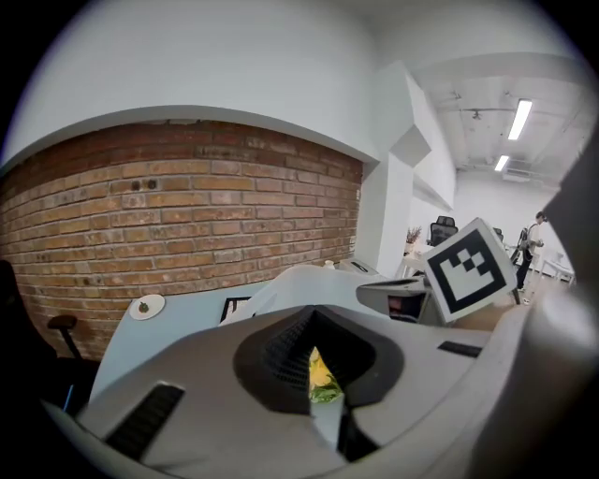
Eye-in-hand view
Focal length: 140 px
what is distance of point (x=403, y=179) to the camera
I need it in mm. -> 791 millimeters.
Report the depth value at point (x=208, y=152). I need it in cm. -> 40.1 centimeters.
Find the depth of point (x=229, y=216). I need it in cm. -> 50.1 centimeters.
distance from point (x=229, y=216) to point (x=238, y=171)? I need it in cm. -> 17.6 centimeters.
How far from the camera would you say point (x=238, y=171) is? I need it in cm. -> 47.8 centimeters.
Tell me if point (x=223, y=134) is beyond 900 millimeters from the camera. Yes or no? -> No.
